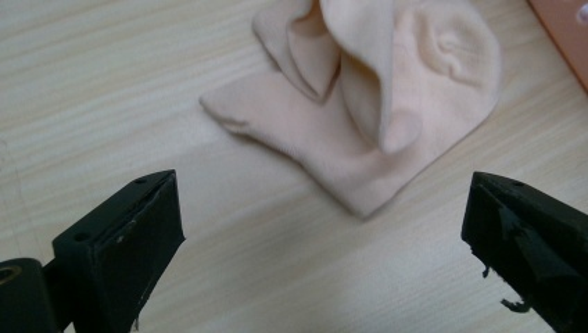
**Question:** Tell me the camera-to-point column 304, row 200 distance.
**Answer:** 0.156 m.

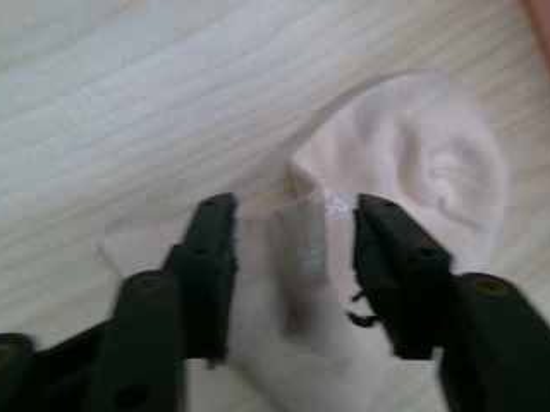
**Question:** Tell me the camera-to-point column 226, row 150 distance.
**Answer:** 0.132 m.

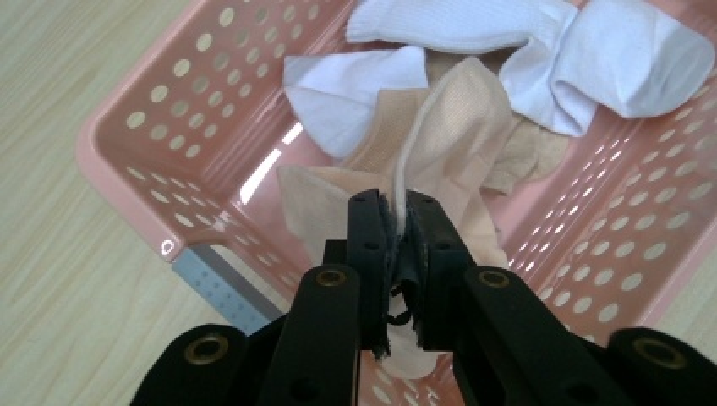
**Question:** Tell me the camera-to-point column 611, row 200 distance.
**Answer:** 0.196 m.

